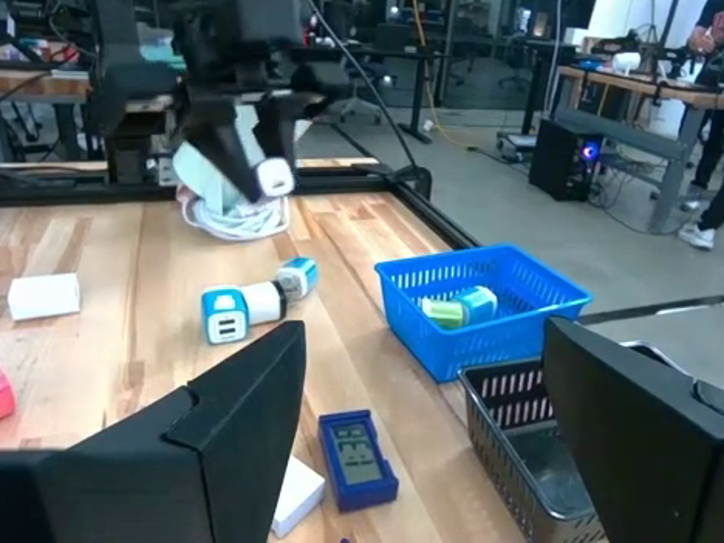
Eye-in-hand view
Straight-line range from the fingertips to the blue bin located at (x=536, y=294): 37.5 cm.
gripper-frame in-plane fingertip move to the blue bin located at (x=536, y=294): Right 12.5 cm; down 13.3 cm.
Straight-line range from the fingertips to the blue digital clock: 21.5 cm.
